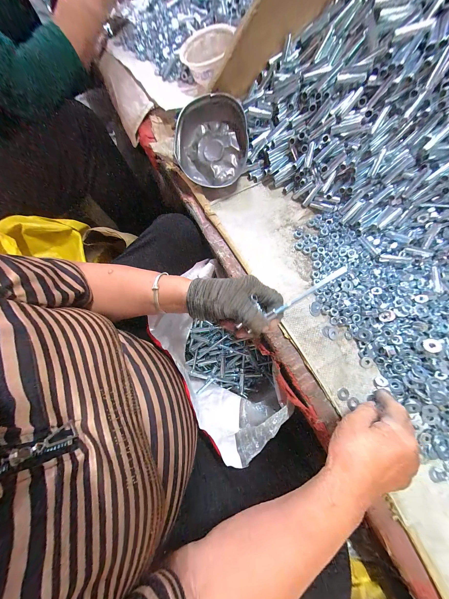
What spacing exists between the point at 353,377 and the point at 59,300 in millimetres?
427

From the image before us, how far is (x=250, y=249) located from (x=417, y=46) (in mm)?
335

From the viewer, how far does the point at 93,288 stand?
0.295 m

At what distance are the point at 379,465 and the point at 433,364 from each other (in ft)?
0.555

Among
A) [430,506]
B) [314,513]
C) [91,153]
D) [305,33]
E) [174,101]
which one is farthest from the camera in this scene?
[91,153]

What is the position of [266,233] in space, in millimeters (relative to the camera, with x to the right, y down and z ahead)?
(77, -122, 358)

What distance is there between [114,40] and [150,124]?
17.6cm

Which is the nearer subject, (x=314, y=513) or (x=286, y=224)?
(x=314, y=513)

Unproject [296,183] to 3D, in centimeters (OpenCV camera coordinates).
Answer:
(13.3, -21.4, 36.0)

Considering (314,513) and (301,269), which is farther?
(301,269)

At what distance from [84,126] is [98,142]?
0.034 metres

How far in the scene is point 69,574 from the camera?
0.424 feet

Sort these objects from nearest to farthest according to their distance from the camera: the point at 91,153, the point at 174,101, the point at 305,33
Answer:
the point at 305,33, the point at 174,101, the point at 91,153

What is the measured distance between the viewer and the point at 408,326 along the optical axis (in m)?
0.285

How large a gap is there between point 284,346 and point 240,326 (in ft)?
0.340

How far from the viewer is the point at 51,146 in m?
0.432

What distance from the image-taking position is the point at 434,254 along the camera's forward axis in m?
0.298

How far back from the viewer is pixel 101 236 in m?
0.534

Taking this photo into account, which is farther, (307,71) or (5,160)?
(5,160)

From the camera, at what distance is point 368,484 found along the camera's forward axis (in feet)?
0.663

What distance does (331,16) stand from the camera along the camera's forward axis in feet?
0.974

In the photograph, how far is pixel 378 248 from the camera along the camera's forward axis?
0.321 meters

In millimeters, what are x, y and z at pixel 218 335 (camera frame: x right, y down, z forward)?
(-14, 90, 481)
